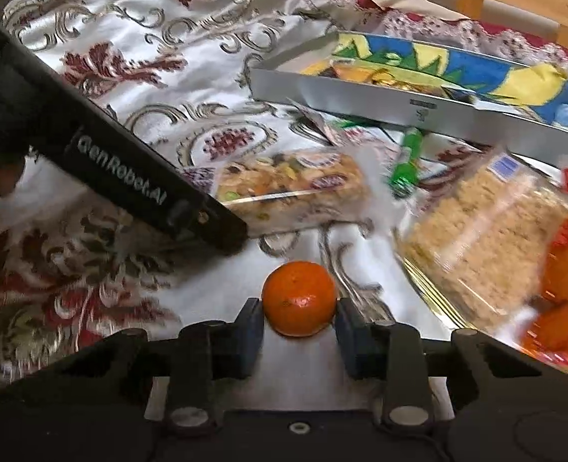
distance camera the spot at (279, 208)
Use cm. That's 19.0 cm.
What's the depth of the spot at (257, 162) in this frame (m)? It's roughly 0.200 m from the lens.
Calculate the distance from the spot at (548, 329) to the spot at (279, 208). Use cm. Around 15.0 cm, point to point.
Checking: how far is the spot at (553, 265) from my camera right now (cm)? Looks like 15.4 cm.
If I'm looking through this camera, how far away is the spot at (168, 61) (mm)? Approximately 332 mm.
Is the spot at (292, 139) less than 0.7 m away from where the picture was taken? yes
